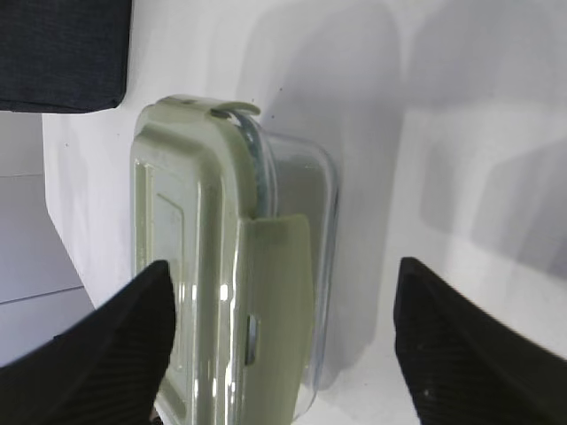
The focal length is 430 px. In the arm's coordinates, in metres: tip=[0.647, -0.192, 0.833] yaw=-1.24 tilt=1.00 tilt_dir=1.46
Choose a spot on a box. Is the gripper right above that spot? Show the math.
Box: pixel (225, 274)
Where the gripper would land: (399, 263)
Error right in the image ≈ -0.028 m
Error up in the image ≈ -0.002 m
Image right, in the arm's axes = (cos(yaw), sin(yaw)) = (cos(-1.24), sin(-1.24)) = (0.325, -0.946)
Image up, in the arm's axes = (-sin(yaw), cos(yaw)) = (0.946, 0.325)
Move = error right * image right + error up * image up = -0.028 * (0.325, -0.946) + (-0.002) * (0.946, 0.325) = (-0.011, 0.026) m
New position = tip + move = (0.647, -0.192) + (-0.011, 0.026) = (0.636, -0.166) m
Distance to move = sqrt((-0.011)^2 + 0.026^2) = 0.028 m
Lined up (within 0.02 m)? 0.028 >= 0.02, so no
